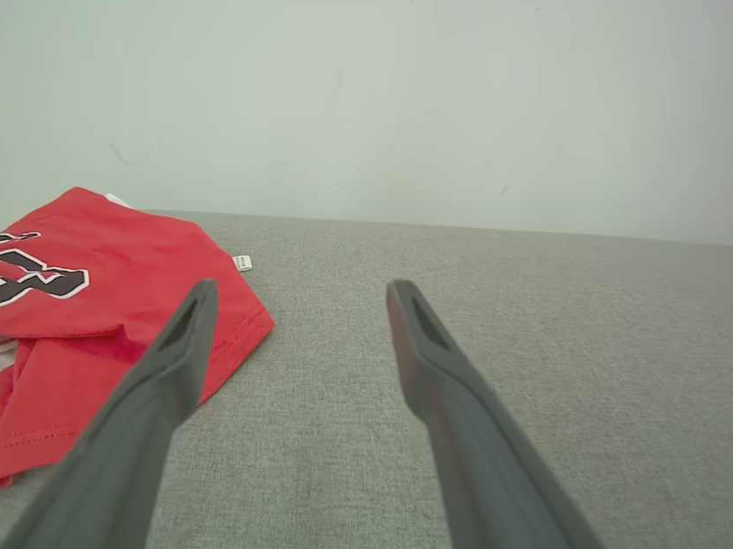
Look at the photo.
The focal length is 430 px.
<question>Which is closer to the camera if you compare the point at [349, 37] and the point at [466, 522]?</question>
<answer>The point at [466, 522].</answer>
<question>How far is the point at [216, 491] from where the picture was taken? In cm, please.</question>
<answer>18.6 cm.</answer>
<question>Is the point at [249, 405] nearer to the camera than the point at [607, 278], or the other way round?</question>
<answer>The point at [249, 405].</answer>
<question>Looking at this photo, is the point at [504, 372] farther from the camera than the point at [213, 92]?</question>
<answer>No.</answer>
<question>For the log: distance between the point at [213, 92] and the point at [349, 37]? In cm, please.</question>
<answer>18.8 cm.</answer>
<question>Estimate, in the real 3D scene, the distance from the point at [249, 405] to the point at [504, 372]. In cm, please.</question>
<answer>15.1 cm.</answer>
<question>Please estimate how far the point at [607, 278] lies from the point at [466, 522]. In cm, please.</question>
<answer>38.2 cm.</answer>
